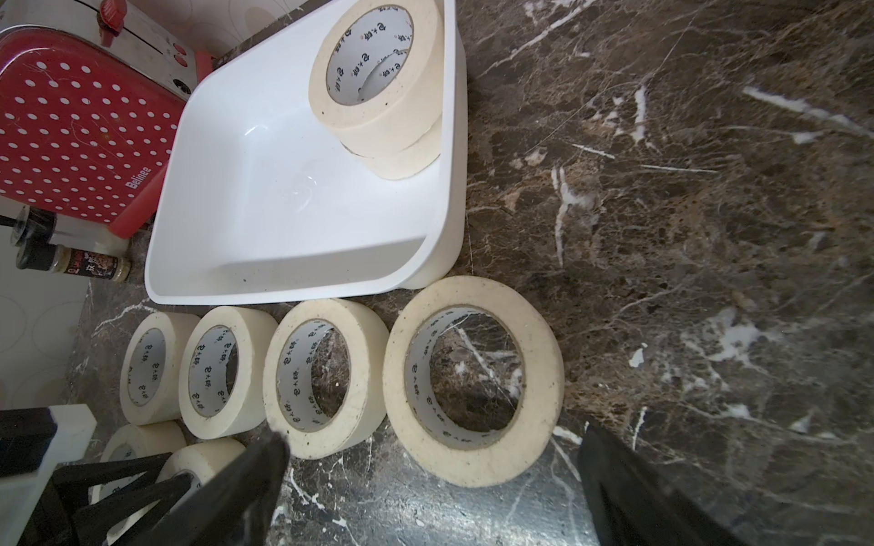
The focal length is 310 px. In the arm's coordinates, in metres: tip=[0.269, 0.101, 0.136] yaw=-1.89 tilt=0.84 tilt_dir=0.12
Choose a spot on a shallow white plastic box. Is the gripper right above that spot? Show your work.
Shallow white plastic box: at (280, 222)
Where the gripper would land: (518, 402)
Offset right in the image ~ -0.256 m
Offset up in the image ~ 0.166 m
Image right, in the arm's axes = (cos(yaw), sin(yaw)) = (cos(-1.89), sin(-1.89)) = (-0.314, -0.949)
Image up, in the arm's axes = (-sin(yaw), cos(yaw)) = (0.949, -0.314)
Move = offset right * image right + offset up * image up = -0.256 * (-0.314, -0.949) + 0.166 * (0.949, -0.314) = (0.238, 0.191) m
Goal = tip + move = (0.269, 0.101) + (0.238, 0.191) = (0.507, 0.292) m
Distance to move = sqrt(0.238**2 + 0.191**2) = 0.305 m
Lined up (within 0.02 m)? 0.305 >= 0.02, so no
